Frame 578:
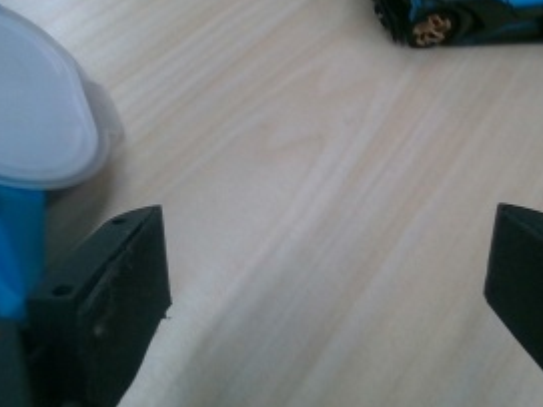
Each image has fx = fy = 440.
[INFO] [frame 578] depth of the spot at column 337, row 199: 166 mm
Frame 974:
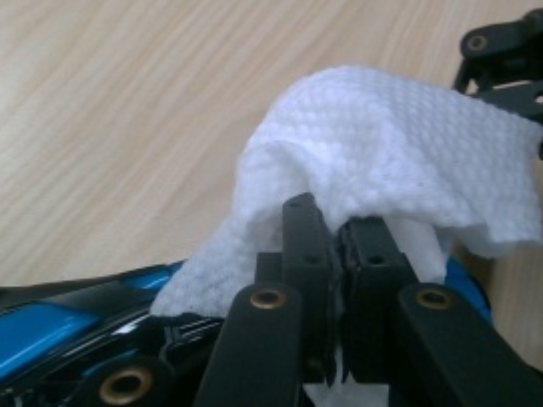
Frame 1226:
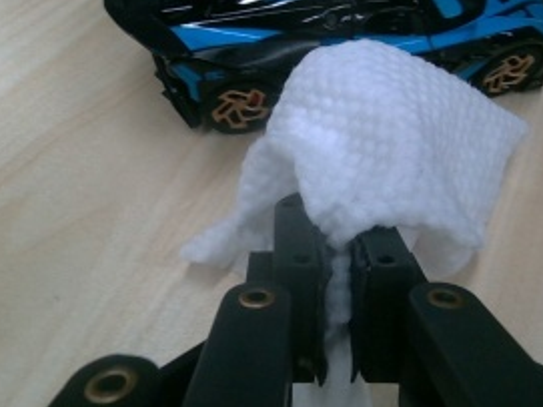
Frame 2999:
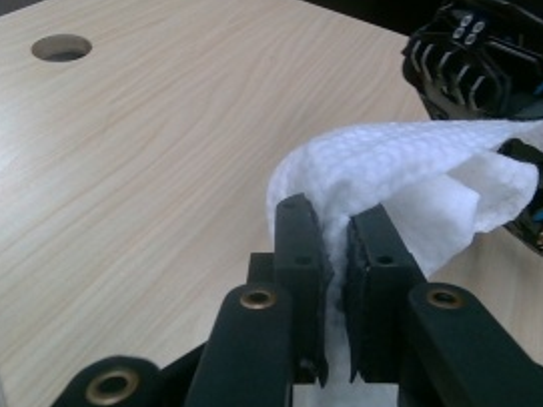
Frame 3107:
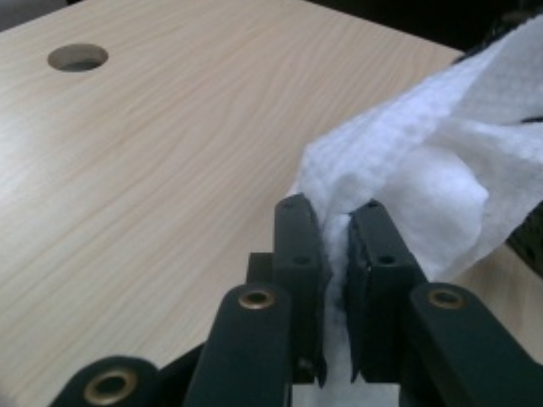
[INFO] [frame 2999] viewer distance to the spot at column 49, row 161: 293 mm
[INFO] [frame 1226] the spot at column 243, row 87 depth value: 117 mm
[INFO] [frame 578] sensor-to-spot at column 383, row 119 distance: 184 mm
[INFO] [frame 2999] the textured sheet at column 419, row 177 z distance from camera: 104 mm
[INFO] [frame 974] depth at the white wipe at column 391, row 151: 88 mm
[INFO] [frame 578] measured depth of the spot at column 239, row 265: 152 mm
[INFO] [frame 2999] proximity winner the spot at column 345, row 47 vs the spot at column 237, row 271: the spot at column 237, row 271
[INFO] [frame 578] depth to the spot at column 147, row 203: 161 mm
